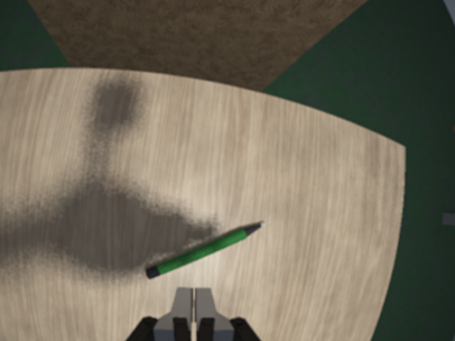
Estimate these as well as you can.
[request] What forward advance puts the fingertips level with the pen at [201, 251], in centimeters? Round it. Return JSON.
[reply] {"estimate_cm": 7}
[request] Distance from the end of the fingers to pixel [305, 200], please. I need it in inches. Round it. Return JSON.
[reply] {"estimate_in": 6}
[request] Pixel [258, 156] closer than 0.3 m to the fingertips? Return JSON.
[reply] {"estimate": true}
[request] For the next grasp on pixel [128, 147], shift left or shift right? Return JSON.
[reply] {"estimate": "left"}
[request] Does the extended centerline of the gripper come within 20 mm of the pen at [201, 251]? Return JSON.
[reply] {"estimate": true}
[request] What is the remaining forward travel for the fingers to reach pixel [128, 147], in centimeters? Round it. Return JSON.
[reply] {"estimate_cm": 9}
